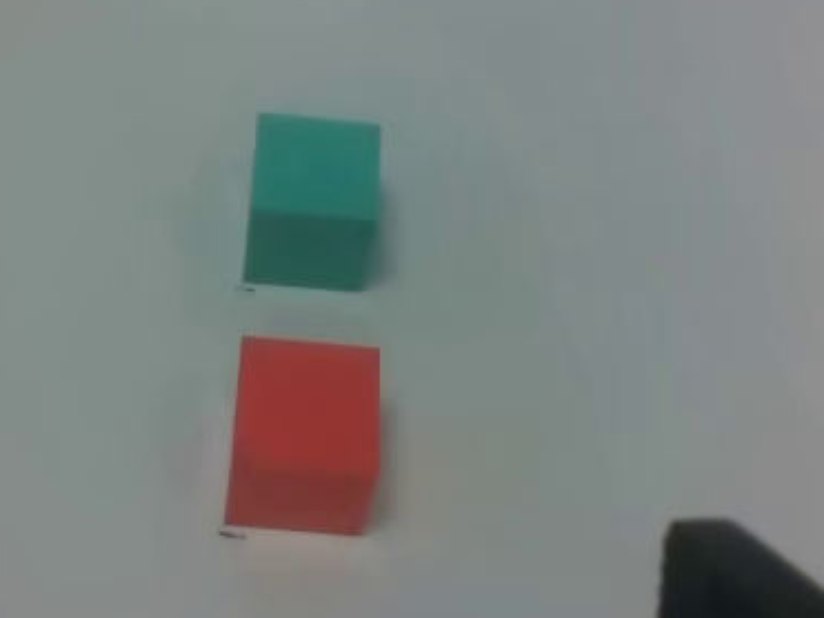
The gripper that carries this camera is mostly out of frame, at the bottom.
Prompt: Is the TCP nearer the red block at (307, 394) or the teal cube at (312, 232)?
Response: red block

